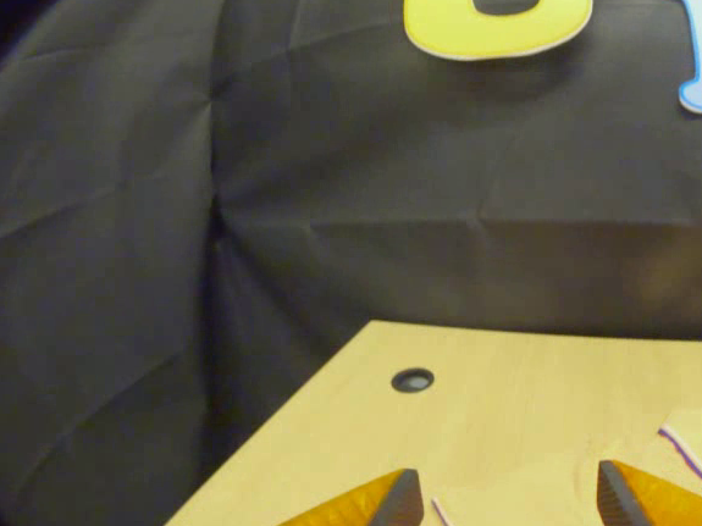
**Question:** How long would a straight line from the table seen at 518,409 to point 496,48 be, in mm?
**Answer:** 572 mm

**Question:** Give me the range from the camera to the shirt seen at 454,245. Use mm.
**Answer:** The camera can't see the shirt from here.

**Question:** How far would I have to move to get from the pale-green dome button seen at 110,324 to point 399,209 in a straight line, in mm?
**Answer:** The camera can't see the pale-green dome button from here.

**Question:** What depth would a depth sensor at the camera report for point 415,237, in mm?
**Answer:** 616 mm

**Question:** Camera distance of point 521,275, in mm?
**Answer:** 528 mm

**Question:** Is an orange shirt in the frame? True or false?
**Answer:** False

